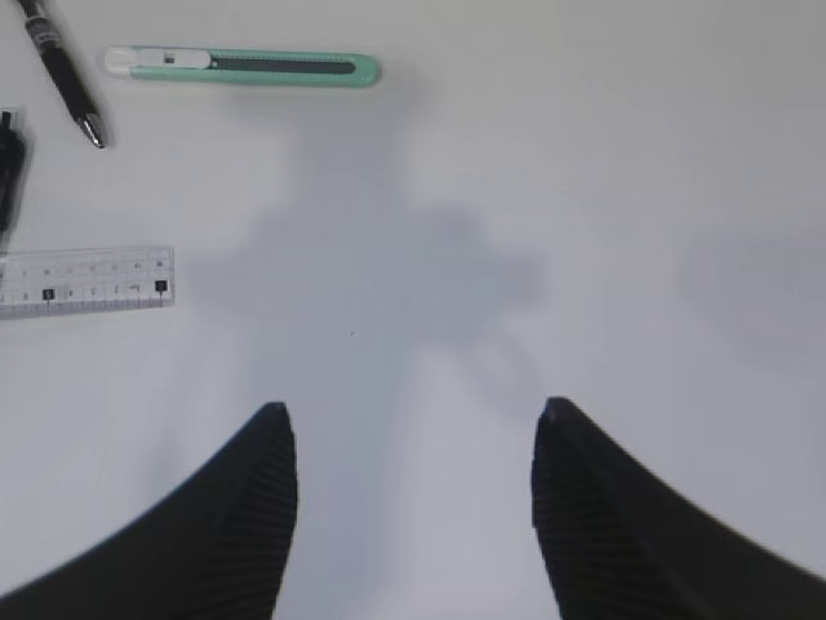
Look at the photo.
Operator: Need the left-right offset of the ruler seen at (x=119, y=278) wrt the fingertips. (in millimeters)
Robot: Left 135 millimeters.
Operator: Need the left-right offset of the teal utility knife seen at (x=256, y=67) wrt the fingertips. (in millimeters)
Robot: Left 70 millimeters.
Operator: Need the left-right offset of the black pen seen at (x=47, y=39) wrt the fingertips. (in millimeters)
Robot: Left 171 millimeters.
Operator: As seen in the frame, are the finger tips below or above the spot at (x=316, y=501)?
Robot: Above.
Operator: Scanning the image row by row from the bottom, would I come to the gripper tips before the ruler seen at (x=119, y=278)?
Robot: Yep.
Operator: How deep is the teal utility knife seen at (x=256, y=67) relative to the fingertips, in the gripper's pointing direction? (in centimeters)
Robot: 22.8 centimeters.
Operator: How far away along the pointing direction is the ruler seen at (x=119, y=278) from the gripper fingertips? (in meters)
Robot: 0.181 meters.
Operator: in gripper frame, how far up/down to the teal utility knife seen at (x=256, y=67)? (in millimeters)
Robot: Up 42 millimeters.
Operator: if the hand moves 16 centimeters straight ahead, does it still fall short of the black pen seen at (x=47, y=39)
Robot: Yep.
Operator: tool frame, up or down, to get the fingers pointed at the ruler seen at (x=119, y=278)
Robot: Down.
